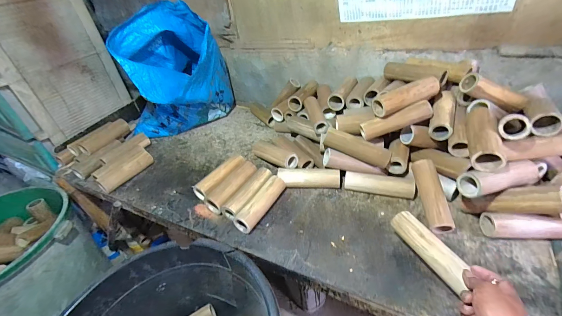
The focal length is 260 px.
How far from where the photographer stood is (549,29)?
0.689m

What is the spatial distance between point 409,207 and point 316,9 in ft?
2.499

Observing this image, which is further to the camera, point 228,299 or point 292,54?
point 292,54

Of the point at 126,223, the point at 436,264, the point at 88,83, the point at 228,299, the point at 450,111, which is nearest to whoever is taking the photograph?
the point at 436,264

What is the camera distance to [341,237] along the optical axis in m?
0.633

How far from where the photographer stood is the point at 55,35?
978 millimetres

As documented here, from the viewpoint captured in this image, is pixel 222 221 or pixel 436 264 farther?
pixel 222 221

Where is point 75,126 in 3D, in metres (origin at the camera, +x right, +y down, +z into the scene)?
(-0.850, -0.132, 1.097)

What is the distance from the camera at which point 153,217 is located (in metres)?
0.786

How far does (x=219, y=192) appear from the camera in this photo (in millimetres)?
733

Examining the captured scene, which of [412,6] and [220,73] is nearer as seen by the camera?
[412,6]

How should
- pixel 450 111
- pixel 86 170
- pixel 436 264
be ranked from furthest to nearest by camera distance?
pixel 86 170
pixel 450 111
pixel 436 264

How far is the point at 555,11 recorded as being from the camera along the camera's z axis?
0.657m

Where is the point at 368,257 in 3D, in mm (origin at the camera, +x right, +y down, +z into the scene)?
(192, 220, 584)

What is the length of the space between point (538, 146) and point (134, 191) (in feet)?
3.624

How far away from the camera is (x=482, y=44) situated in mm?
802

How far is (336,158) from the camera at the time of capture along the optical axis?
2.424ft

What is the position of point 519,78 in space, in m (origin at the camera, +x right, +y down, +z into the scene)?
(0.683, -0.228, 0.756)

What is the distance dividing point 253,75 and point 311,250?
0.850 meters

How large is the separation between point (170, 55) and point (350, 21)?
677 mm

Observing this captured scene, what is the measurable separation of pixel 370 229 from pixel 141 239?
3.284 feet

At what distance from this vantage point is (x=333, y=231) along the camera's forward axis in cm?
65.1

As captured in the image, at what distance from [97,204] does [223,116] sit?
64.8 centimetres
